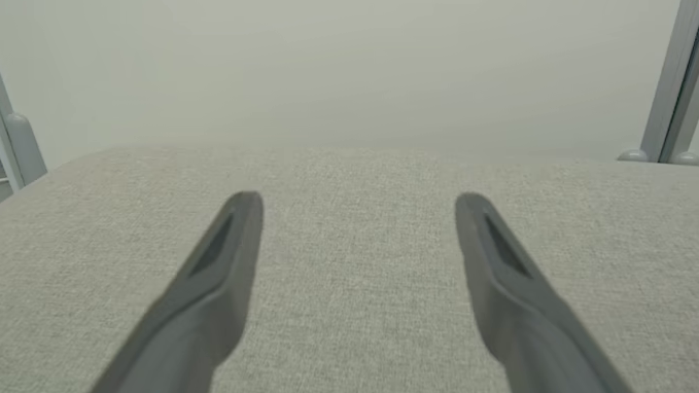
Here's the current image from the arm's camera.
Operator: From this vantage point, how far off is the spot at (427, 130) in cm? Round it.
Robot: 73 cm
Operator: What's the camera depth reading for the spot at (148, 228) in cm? Round it.
Robot: 34 cm
Operator: So how far away from us is the spot at (607, 336) in this picture in cm? Round it.
Robot: 23 cm
Operator: The spot at (644, 174) closer than 90 cm to the lens?
Robot: yes
